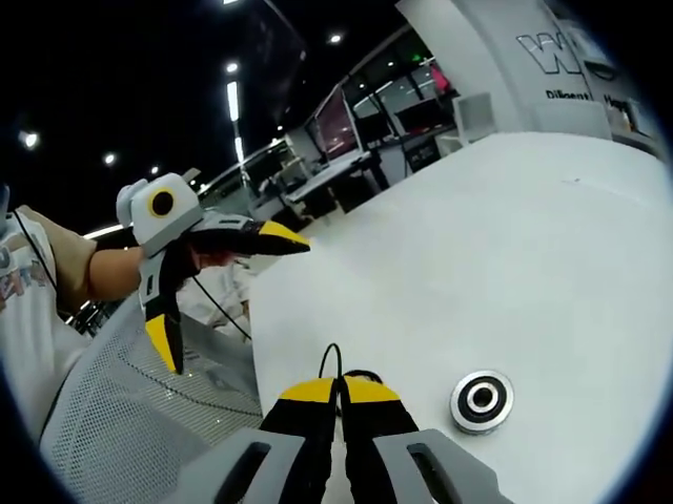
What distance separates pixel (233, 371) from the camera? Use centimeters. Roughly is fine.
25
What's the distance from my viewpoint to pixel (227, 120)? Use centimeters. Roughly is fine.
264
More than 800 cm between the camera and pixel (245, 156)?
No.
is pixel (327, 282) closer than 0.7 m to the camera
Yes.
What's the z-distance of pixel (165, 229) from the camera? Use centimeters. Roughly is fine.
16
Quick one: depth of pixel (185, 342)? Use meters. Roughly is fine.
0.22
